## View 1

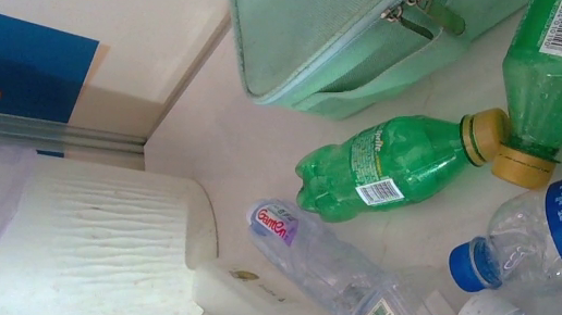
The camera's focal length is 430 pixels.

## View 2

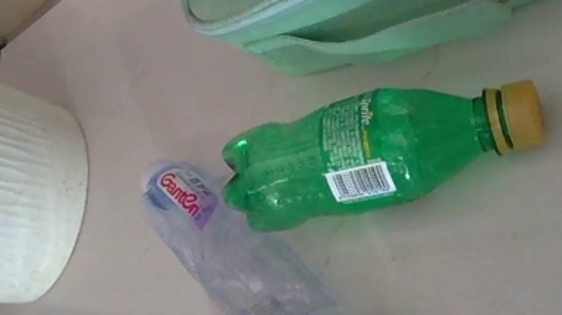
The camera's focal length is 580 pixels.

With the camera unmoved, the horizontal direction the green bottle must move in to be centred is left.
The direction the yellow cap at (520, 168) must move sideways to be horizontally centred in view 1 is left.
